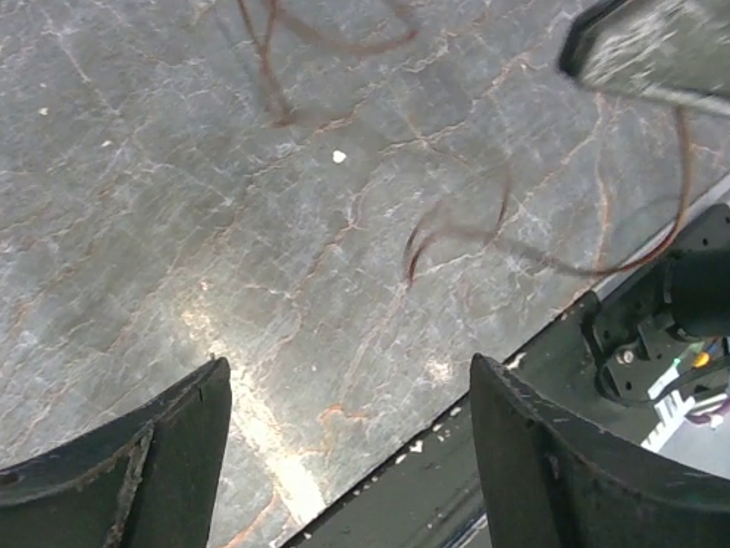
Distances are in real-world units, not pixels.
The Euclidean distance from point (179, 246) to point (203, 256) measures 11mm.
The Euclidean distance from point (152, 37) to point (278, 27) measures 64mm.
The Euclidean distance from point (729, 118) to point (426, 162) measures 201mm.
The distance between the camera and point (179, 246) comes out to 256mm.
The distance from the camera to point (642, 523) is 60mm.
